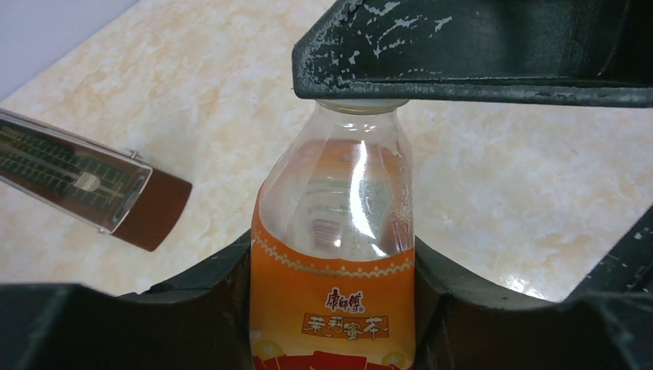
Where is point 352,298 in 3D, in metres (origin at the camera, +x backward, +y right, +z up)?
(-0.087, 0.005, -0.030)

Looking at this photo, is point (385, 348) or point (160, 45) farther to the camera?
point (160, 45)

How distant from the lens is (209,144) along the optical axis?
426 mm

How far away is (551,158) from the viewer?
362 mm

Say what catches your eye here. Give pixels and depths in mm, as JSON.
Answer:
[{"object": "squat orange bottle", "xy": [335, 263], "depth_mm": 87}]

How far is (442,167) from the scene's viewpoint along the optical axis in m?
0.375

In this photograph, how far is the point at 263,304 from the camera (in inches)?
3.65

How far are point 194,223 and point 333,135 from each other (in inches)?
13.59

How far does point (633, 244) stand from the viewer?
0.330 m

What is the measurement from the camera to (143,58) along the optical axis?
1.613 feet

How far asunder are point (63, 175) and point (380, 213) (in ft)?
1.012

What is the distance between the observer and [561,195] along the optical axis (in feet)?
1.142

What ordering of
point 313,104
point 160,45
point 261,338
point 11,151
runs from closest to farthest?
1. point 261,338
2. point 11,151
3. point 313,104
4. point 160,45

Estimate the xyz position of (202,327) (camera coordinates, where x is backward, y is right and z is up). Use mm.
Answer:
(-61, -24, -26)

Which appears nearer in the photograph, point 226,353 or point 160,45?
point 226,353

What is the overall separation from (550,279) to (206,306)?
36.0 centimetres

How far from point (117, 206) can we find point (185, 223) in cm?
7.9

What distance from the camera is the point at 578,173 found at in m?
0.353
